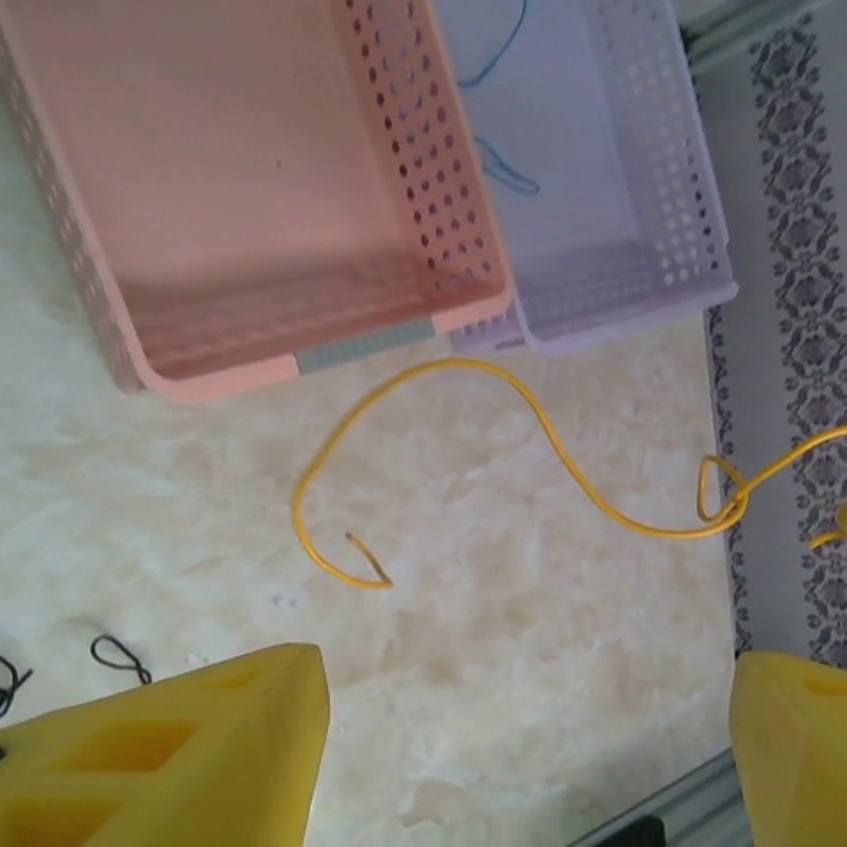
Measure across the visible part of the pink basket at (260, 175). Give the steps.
Physical size ≈ 21.3 cm
Opposite edges: (51, 212), (457, 93)
Apparent size = √((457 − 51)² + (212 − 93)²) = 423 px
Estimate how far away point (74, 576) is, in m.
0.319
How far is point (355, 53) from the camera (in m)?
0.428
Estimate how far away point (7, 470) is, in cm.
30.6
